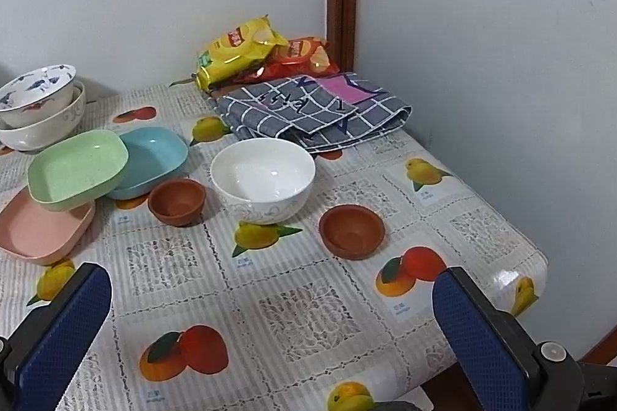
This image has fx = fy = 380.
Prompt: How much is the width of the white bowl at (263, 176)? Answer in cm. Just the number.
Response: 11.7

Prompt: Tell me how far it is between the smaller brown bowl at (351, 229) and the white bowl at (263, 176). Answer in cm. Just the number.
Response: 13.1

